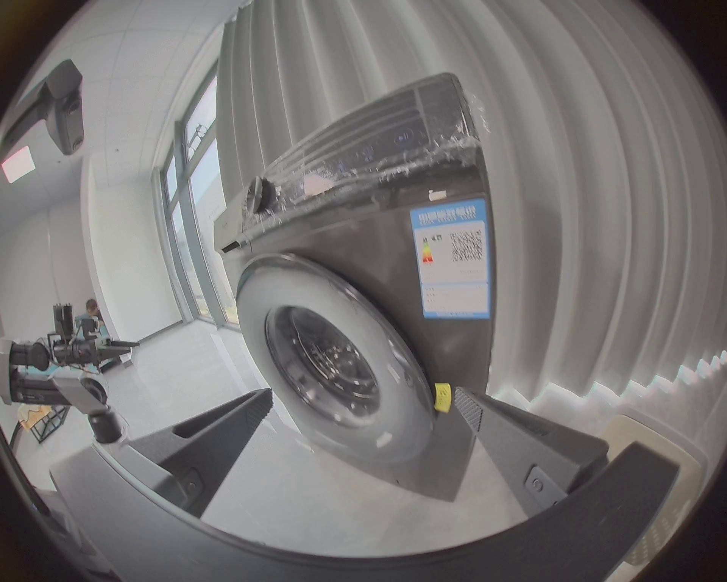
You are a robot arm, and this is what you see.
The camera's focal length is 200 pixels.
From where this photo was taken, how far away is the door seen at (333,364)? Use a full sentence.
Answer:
The image puts the door seen at (333,364) at a depth of 0.501 m.
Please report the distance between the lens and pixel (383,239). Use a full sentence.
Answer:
Measured from the camera, pixel (383,239) is 0.198 m away.
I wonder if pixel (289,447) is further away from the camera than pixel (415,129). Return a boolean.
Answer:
True
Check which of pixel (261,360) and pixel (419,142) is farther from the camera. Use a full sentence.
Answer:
Of the pair pixel (261,360) and pixel (419,142), the one farther out is pixel (261,360).
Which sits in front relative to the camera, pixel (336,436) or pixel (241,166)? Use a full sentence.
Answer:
Checking pixel (336,436) against pixel (241,166), the one with less depth is pixel (336,436).
